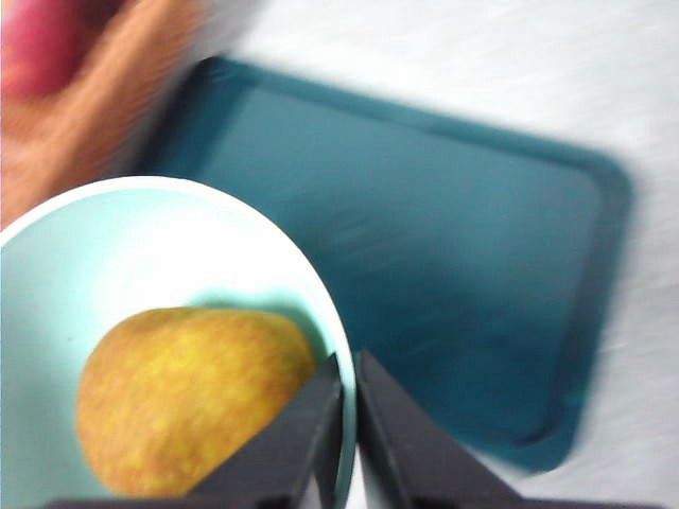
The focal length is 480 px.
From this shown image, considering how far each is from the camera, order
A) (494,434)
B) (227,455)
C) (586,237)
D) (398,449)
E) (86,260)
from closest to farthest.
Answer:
(398,449) < (227,455) < (86,260) < (494,434) < (586,237)

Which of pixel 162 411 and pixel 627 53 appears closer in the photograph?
pixel 162 411

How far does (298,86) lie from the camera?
0.288 m

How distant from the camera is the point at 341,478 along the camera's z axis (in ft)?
0.329

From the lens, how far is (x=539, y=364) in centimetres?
22.2

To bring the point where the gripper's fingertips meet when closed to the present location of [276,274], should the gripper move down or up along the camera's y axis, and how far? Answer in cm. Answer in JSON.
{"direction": "up", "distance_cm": 2.4}

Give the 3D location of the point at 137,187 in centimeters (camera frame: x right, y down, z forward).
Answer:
(-4.8, -1.5, 11.0)

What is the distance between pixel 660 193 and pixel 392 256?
0.458 ft

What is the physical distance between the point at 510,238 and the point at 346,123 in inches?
4.43

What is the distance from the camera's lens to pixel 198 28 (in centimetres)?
31.3

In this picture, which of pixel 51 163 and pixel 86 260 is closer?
pixel 86 260

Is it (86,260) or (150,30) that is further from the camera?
(150,30)

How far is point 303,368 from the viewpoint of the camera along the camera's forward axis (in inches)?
4.70

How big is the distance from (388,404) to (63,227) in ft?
0.294

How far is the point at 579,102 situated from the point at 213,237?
228 millimetres

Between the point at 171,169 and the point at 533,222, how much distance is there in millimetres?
204

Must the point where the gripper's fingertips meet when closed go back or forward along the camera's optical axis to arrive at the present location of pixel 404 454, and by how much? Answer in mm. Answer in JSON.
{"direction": "back", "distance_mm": 47}

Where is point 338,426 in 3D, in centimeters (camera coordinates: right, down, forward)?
(-0.2, 3.7, 10.2)

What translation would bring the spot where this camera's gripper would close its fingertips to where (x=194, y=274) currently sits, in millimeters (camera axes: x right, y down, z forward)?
(-46, -24, 16)

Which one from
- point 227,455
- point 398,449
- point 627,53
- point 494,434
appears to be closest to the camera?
point 398,449

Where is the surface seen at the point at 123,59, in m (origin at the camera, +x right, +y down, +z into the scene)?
(-0.112, -0.096, 0.239)

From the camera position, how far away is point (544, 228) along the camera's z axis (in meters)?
0.242

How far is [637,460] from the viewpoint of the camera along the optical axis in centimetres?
20.8

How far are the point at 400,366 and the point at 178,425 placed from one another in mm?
137

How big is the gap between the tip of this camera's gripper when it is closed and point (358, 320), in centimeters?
11.6

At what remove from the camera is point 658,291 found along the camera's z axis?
9.04 inches

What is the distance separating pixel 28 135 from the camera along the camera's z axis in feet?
0.959
